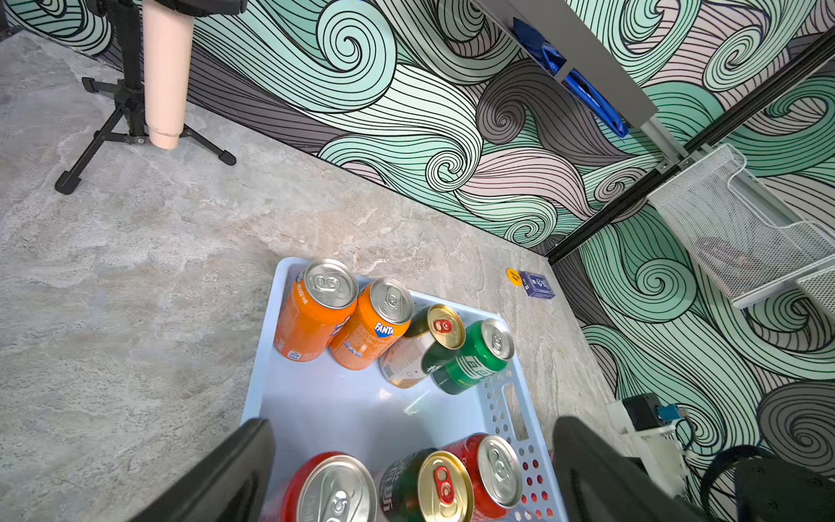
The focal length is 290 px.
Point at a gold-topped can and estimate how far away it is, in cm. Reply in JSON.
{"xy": [430, 343], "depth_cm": 32.1}
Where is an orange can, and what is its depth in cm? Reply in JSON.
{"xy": [375, 327], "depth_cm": 29.8}
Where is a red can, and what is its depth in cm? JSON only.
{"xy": [485, 453], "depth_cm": 27.3}
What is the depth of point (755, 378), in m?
0.550
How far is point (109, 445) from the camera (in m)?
0.229
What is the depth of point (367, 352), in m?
0.326
